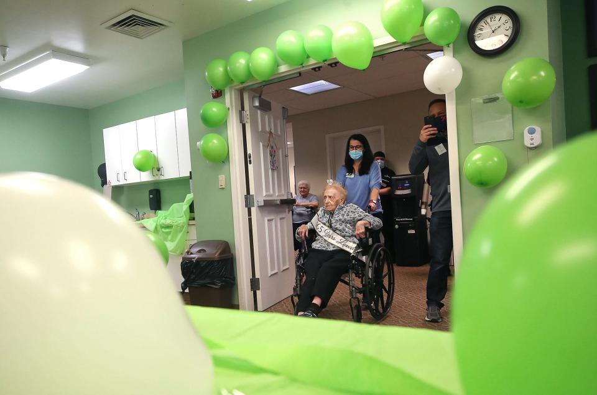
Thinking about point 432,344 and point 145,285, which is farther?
point 432,344

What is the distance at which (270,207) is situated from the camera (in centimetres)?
381

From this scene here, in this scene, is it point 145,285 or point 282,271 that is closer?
point 145,285

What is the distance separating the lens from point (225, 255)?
3.48m

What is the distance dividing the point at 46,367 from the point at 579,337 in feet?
1.86

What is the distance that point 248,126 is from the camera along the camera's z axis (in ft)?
11.7

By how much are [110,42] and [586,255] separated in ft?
13.7

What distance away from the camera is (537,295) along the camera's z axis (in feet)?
1.27

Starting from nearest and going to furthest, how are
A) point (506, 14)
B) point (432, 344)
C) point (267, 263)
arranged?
point (432, 344)
point (506, 14)
point (267, 263)

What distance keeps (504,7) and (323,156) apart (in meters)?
5.33

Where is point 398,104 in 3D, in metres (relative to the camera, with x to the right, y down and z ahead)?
(1.66, -1.54, 6.72)

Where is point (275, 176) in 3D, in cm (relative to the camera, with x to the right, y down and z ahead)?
(-23, -21, 401)

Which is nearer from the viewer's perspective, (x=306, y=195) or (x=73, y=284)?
(x=73, y=284)

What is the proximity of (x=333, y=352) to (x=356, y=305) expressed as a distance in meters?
2.00

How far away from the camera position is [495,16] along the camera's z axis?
2.43m

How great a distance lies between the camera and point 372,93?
6.58m

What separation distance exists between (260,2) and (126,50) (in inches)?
63.1

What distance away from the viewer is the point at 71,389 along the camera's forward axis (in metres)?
0.47

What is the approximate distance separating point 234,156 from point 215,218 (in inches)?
24.7

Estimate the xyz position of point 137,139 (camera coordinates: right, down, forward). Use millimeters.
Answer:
(-2092, -754, 5238)

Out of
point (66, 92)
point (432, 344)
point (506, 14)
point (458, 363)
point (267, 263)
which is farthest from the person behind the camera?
point (66, 92)

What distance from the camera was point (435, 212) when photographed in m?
2.87

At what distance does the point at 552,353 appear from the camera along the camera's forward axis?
1.26 ft
